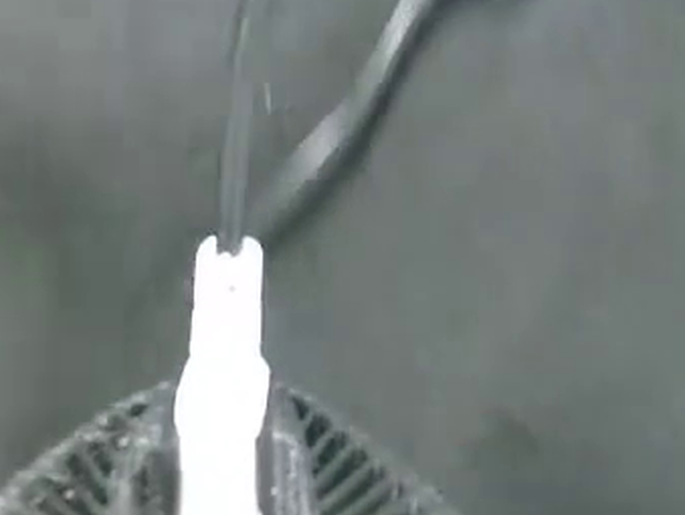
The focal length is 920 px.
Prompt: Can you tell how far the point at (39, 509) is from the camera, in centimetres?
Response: 9.8 centimetres.

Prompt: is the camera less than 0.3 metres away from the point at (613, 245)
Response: Yes.

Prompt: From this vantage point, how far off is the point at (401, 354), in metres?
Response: 0.229 metres.

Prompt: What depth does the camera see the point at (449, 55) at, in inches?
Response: 9.7 inches.

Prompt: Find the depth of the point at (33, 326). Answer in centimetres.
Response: 22.7 centimetres.

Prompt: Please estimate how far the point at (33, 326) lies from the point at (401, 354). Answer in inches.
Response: 3.7 inches.

